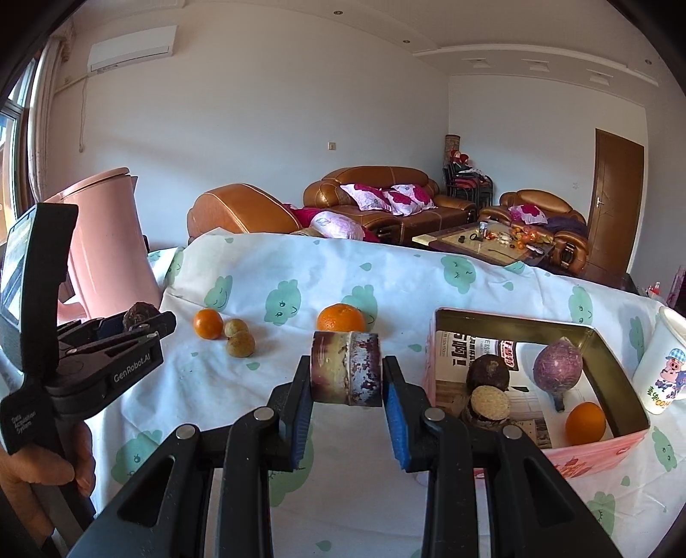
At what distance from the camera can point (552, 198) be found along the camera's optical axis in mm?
2694

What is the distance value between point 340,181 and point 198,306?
2.504 metres

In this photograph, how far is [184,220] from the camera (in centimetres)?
190.9

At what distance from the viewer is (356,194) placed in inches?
92.84

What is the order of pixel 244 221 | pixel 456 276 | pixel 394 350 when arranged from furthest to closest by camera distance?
pixel 244 221 > pixel 456 276 > pixel 394 350

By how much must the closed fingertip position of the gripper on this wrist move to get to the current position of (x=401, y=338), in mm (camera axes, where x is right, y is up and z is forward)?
(58, -8, 142)

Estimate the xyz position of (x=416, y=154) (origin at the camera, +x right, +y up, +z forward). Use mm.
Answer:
(1049, 2113, 3453)

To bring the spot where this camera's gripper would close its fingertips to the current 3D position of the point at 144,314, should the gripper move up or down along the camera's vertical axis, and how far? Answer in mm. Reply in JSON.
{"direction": "up", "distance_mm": 21}

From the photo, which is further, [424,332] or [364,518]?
[424,332]

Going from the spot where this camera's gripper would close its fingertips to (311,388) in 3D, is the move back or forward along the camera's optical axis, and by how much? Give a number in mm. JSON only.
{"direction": "back", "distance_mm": 28}

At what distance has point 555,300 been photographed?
0.812ft

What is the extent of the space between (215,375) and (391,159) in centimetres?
361.1

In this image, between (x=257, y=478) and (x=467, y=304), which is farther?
(x=467, y=304)

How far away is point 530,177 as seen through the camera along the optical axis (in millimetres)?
3039

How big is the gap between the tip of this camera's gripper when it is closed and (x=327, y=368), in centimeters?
3.0

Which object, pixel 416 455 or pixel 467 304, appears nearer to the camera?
pixel 416 455

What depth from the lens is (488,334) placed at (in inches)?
9.38

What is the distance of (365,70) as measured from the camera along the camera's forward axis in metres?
2.371

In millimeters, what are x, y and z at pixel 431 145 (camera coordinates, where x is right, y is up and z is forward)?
(1392, 2431, 3617)

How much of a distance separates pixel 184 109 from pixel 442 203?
3166 mm

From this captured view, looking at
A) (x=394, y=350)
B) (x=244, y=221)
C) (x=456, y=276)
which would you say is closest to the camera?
(x=394, y=350)

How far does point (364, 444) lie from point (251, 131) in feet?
8.437

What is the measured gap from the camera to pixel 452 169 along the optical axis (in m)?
3.578

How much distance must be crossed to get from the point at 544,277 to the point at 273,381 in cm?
33.6

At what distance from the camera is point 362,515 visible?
0.117 metres

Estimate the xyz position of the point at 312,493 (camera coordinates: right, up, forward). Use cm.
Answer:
(-2.1, -12.3, 13.0)

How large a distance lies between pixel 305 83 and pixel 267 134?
734mm
